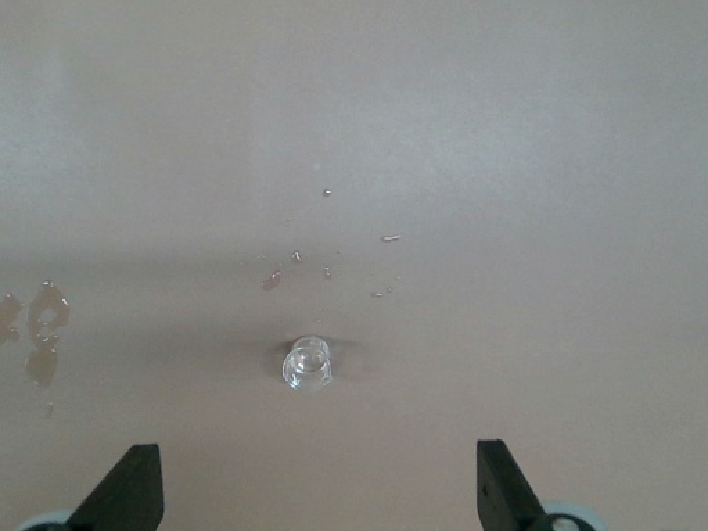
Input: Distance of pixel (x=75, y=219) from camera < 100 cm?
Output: yep
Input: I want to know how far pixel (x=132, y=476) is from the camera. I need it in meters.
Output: 0.13
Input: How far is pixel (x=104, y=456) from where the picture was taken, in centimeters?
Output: 65
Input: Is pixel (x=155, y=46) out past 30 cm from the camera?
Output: yep
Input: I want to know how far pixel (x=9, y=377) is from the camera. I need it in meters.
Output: 0.63
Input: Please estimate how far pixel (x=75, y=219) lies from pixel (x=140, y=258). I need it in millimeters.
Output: 85
